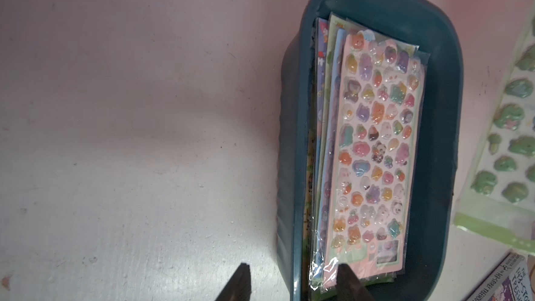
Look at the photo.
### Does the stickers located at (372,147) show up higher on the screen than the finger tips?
Yes.

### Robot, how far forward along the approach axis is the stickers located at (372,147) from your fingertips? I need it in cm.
Roughly 10.6 centimetres.

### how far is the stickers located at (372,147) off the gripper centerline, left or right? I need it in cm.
7.2 centimetres to the right, more or less.

